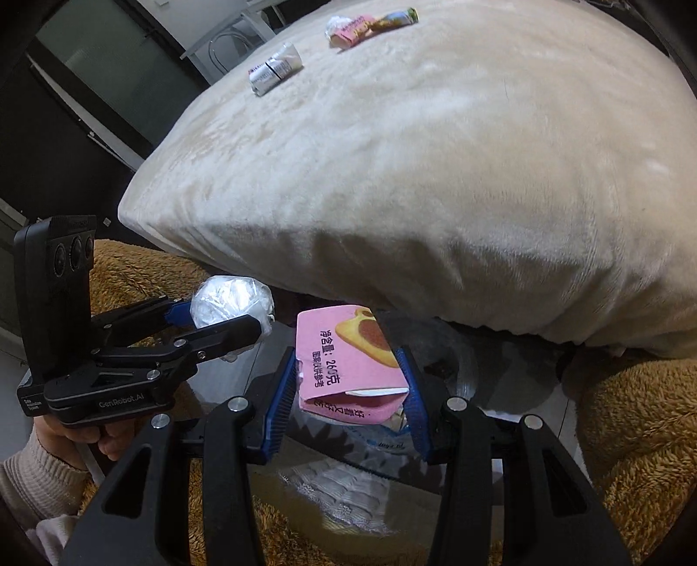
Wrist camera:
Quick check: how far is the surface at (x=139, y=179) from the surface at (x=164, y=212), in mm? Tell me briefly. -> It comes to 287 mm.
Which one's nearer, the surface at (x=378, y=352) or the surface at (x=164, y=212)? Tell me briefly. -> It looks like the surface at (x=378, y=352) is nearer.
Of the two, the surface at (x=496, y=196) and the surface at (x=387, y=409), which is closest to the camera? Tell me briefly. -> The nearer one is the surface at (x=387, y=409).
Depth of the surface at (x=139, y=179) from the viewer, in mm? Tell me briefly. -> That's 427 mm.
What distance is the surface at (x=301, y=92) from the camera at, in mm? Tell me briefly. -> Somewhere near 238 mm.
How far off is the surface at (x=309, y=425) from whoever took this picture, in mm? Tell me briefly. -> About 588 mm.
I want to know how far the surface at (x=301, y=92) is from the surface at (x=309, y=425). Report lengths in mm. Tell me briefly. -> Around 654 mm.
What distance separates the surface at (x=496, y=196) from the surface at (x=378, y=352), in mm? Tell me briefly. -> Roughly 102 mm.
